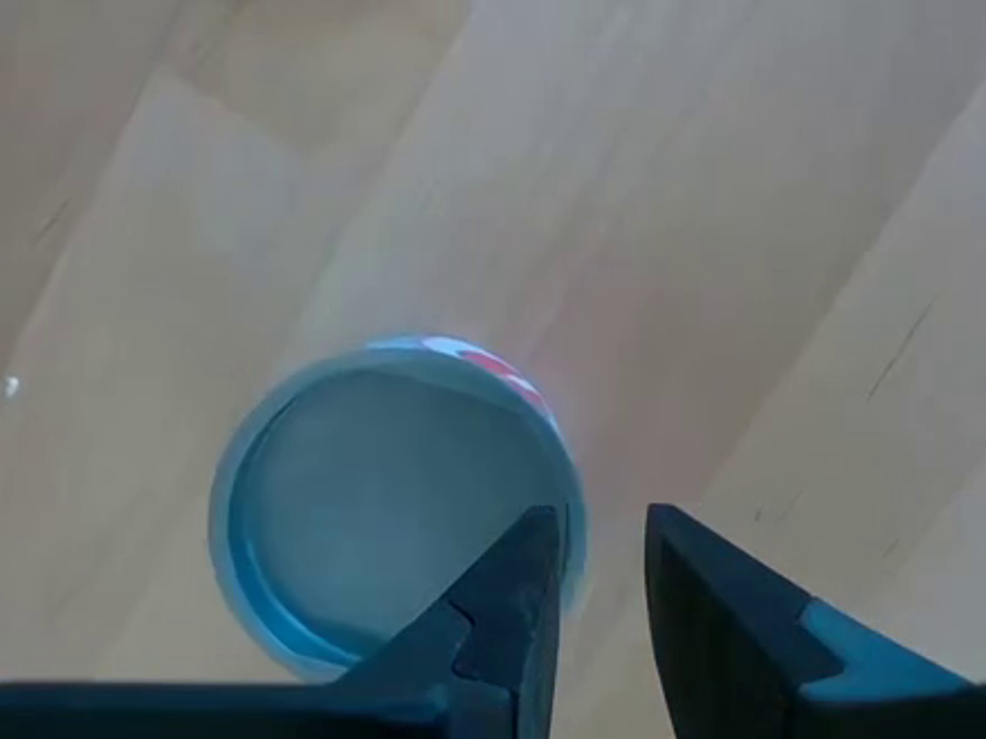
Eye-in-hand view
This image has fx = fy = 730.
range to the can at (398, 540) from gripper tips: 4cm.
